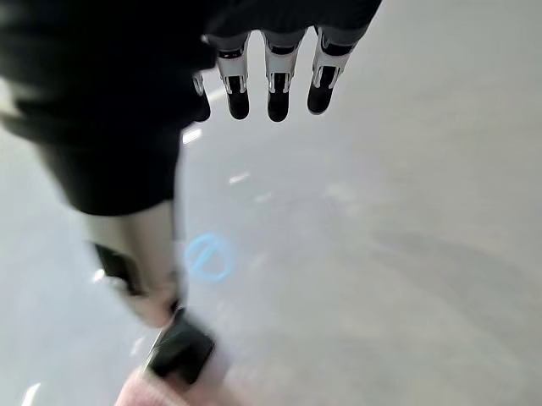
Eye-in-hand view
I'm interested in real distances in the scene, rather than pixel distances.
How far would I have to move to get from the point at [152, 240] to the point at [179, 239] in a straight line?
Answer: 35.5 centimeters
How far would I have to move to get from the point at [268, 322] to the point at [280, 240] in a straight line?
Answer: 10.3 centimeters
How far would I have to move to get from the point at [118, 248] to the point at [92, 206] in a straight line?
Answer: 1.9 centimeters
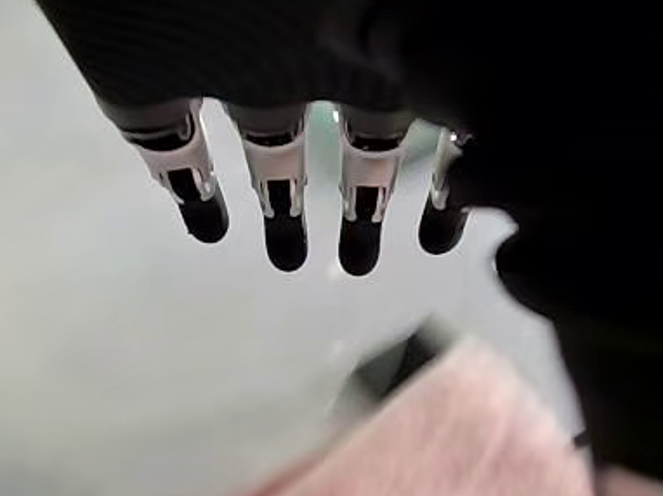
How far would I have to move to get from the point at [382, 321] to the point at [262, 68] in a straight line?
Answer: 28.4 centimeters
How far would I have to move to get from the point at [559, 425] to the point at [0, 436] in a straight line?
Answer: 32.7 centimeters
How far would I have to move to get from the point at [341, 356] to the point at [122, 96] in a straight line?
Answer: 26.1 centimeters
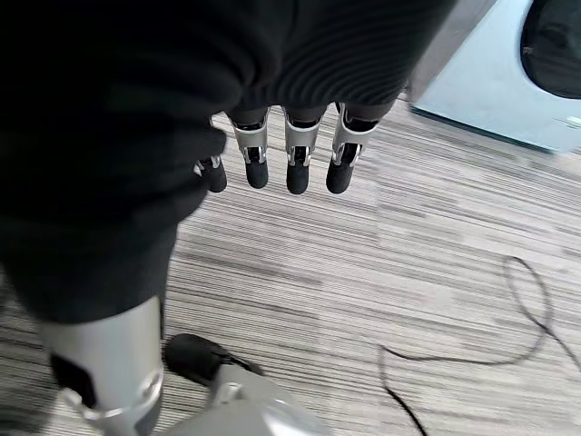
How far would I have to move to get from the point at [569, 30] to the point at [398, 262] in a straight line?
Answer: 61.3 centimeters
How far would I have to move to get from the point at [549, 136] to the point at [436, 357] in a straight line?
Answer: 75.0 centimeters
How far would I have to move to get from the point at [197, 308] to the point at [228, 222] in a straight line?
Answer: 18.3 centimeters
